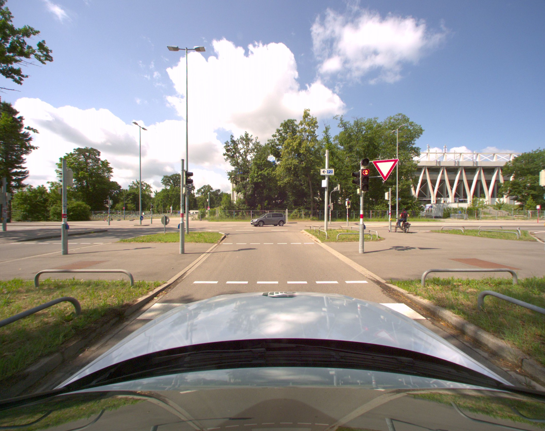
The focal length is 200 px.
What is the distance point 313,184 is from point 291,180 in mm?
7943

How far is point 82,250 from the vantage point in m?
8.45

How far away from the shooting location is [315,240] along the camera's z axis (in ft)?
36.8

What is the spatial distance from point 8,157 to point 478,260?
73264mm

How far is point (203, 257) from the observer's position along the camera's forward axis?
718 centimetres

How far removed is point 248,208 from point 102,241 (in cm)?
3230

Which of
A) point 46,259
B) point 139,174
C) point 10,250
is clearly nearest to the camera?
point 46,259

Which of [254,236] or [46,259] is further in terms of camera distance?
[254,236]

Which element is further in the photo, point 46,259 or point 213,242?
point 213,242

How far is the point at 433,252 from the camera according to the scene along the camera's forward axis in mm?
7455

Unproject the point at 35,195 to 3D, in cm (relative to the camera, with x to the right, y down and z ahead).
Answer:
(-4635, -354, 3924)

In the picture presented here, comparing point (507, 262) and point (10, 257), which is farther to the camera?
point (10, 257)

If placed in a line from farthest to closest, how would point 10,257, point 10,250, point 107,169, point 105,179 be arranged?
1. point 105,179
2. point 107,169
3. point 10,250
4. point 10,257

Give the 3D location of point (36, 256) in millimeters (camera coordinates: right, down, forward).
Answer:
(-8818, 1512, 7482)

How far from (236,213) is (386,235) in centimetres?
3209

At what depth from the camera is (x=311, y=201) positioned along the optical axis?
39.4m

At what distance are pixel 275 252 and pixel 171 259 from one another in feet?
12.1

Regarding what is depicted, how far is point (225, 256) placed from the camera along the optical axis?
7.25 metres

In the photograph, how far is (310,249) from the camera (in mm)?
8500

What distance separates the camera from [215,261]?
6593 mm

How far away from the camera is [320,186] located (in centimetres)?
4327

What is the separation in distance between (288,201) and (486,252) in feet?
121

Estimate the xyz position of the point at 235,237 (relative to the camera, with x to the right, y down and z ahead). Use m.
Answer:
(-2.58, 1.44, 12.80)
